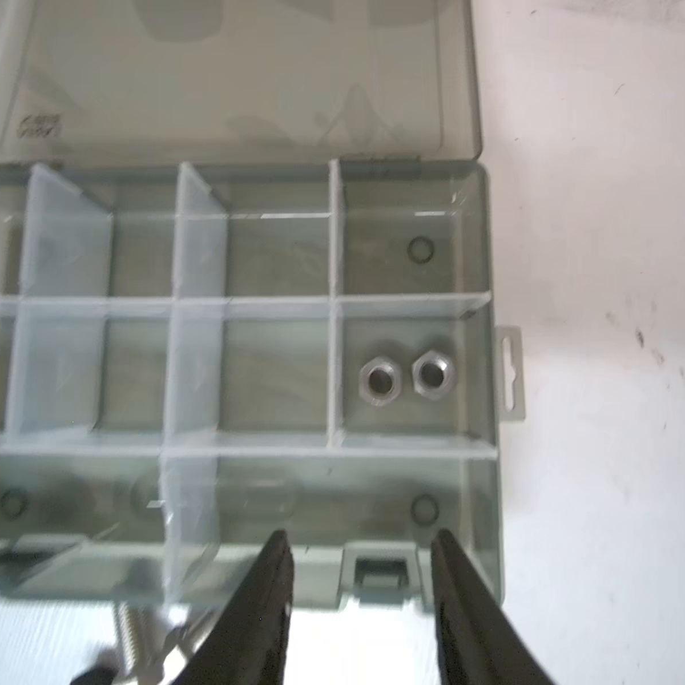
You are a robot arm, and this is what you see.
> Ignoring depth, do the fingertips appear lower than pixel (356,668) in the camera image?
no
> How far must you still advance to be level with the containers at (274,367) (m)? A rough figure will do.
0.13
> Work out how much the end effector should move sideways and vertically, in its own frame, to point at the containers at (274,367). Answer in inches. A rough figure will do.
left by 2, down by 1
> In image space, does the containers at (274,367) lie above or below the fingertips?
above
